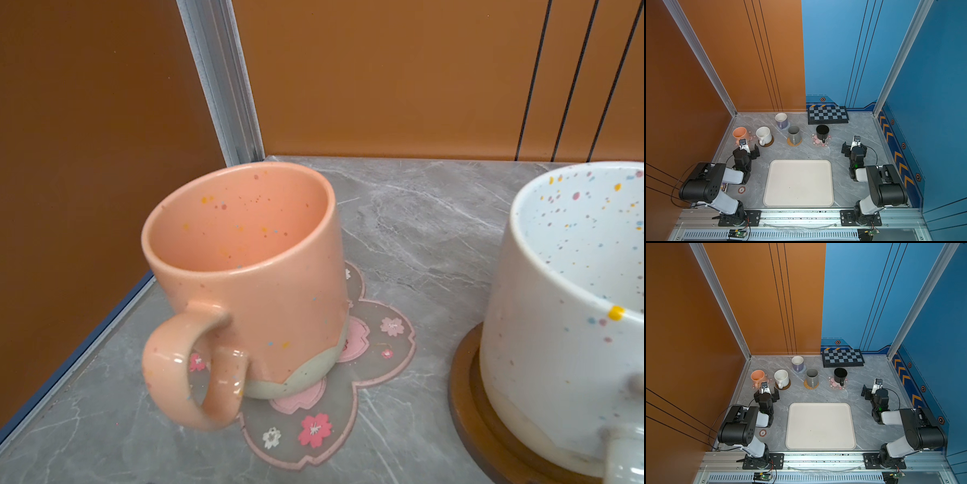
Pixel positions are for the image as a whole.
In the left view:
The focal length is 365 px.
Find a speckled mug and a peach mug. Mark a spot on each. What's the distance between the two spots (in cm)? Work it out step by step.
Speckled mug: at (623, 338), depth ~ 10.0 cm
Peach mug: at (262, 275), depth ~ 14.2 cm
Offset across the image ~ 11.0 cm
Depth offset = 14.2 - 10.0 = 4.2 cm
Total distance = sqrt(offset across the image**2 + depth offset**2) = sqrt(11.0**2 + 4.2**2) = 11.8 cm
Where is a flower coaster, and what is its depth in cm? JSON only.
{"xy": [318, 428], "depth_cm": 19.3}
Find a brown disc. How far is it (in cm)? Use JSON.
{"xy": [498, 456], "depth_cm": 16.5}
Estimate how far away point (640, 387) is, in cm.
10.2
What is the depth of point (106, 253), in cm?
32.5
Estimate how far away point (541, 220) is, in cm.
15.8
